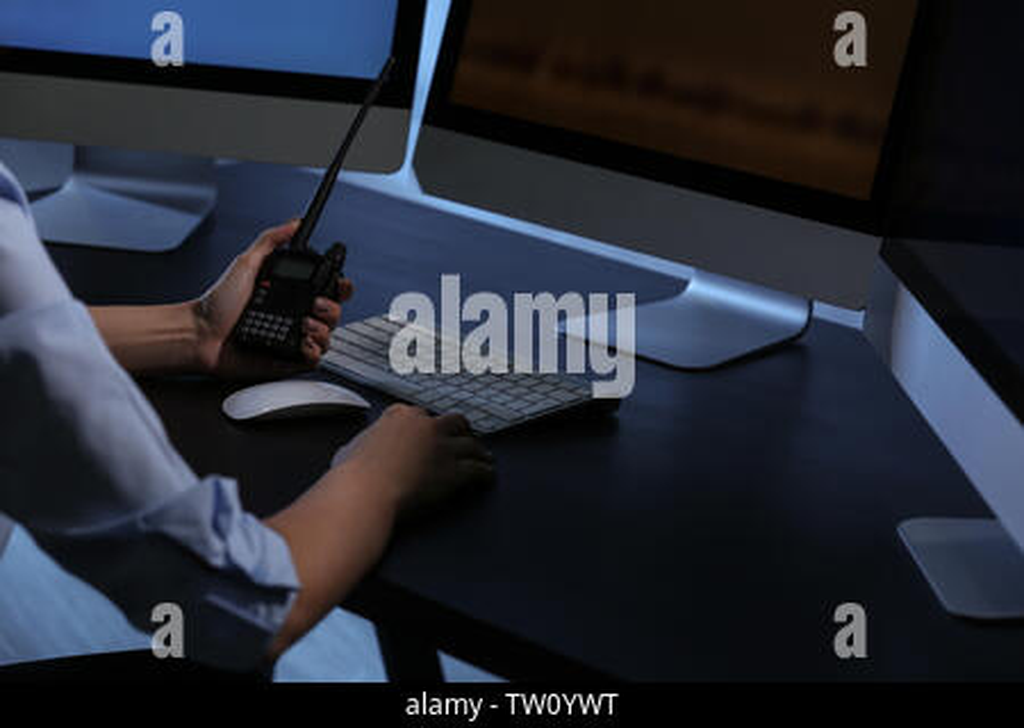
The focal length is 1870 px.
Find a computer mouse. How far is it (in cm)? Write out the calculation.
Location: (292, 401)
Opposite edges: (221, 406), (362, 399)
Apparent span = sqrt((362 - 221)**2 + (406 - 399)**2) = 141 px
Real span ~ 10.1 cm
Depth = focal length * real span / apparent span = 1870 * 10.1 / 141 = 134.0 cm
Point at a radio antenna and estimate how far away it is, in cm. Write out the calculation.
Location: (337, 164)
Opposite edges: (294, 249), (392, 58)
Apparent span = sqrt((392 - 294)**2 + (249 - 58)**2) = 215 px
Real span ~ 17.0 cm
Depth = focal length * real span / apparent span = 1870 * 17.0 / 215 = 147.9 cm
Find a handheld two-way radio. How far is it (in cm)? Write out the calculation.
Location: (301, 265)
Opposite edges: (262, 349), (392, 58)
Apparent span = sqrt((392 - 262)**2 + (349 - 58)**2) = 319 px
Real span ~ 24.4 cm
Depth = focal length * real span / apparent span = 1870 * 24.4 / 319 = 143.0 cm
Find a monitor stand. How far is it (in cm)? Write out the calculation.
Location: (706, 324)
Opposite edges: (567, 335), (811, 312)
Apparent span = sqrt((811 - 567)**2 + (335 - 312)**2) = 245 px
Real span ~ 21.0 cm
Depth = focal length * real span / apparent span = 1870 * 21.0 / 245 = 160.3 cm
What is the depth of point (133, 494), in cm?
105.9
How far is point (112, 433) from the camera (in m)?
1.053
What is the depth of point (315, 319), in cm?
142.7
